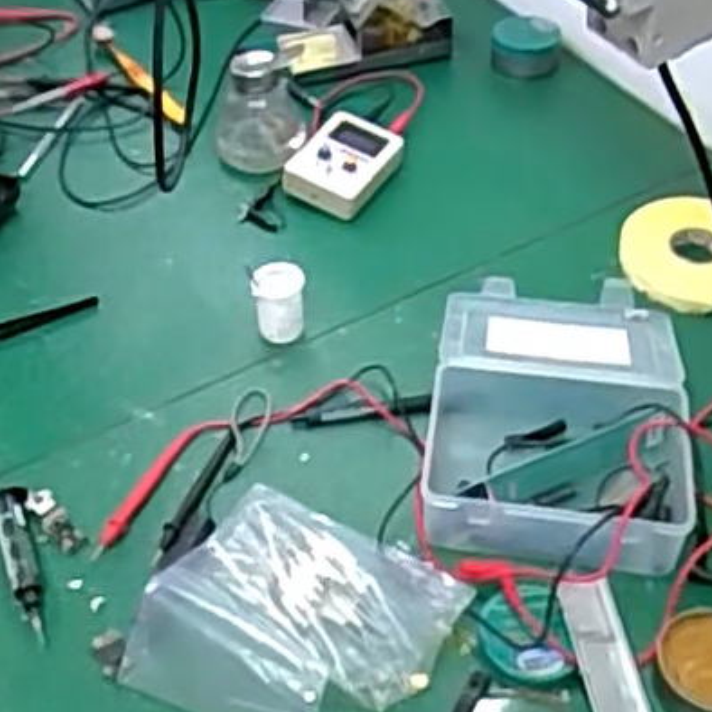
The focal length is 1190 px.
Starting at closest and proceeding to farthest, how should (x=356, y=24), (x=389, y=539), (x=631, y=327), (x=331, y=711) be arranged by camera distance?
1. (x=331, y=711)
2. (x=389, y=539)
3. (x=631, y=327)
4. (x=356, y=24)

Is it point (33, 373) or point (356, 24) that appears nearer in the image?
point (33, 373)

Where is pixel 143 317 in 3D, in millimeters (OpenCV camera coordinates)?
(-169, -31, 937)

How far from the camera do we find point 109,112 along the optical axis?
1.11 meters

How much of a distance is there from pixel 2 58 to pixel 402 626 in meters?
0.72

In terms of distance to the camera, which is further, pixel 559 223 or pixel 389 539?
pixel 559 223

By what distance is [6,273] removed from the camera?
0.96 m

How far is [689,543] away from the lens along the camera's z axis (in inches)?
29.28

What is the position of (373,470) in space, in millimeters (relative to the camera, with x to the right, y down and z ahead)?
(11, 78, 814)

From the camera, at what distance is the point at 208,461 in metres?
0.83

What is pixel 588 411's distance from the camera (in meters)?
0.83

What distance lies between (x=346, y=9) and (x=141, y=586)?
0.61 metres

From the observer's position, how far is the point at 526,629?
0.73m

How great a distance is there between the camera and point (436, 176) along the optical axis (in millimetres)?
1036

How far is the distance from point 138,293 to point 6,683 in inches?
13.41

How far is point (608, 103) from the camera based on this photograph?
108.5 cm

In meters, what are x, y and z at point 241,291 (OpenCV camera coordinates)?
(-0.092, -0.052, 0.950)

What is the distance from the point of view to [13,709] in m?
0.71

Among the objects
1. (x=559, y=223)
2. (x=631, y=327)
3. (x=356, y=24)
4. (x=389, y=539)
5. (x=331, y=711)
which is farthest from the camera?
(x=356, y=24)

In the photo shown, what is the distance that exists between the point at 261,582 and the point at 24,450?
0.21m

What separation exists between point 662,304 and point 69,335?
45.7 centimetres

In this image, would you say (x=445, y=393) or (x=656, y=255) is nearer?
(x=445, y=393)

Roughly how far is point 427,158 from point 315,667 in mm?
519
